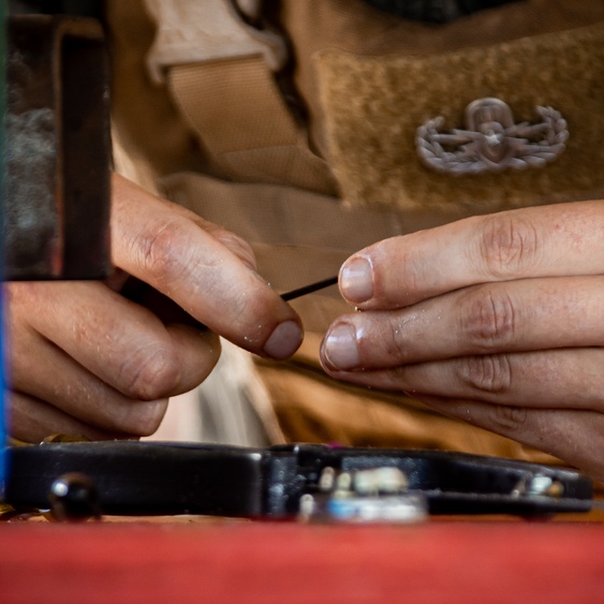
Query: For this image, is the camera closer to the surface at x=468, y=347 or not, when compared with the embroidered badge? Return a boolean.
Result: True
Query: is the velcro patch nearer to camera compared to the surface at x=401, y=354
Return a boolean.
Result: False
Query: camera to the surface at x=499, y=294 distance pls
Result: Maybe 41.5 cm.
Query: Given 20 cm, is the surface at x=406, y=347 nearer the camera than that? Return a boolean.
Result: False
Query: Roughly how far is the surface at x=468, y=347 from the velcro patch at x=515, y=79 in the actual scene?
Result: About 10.9 cm.
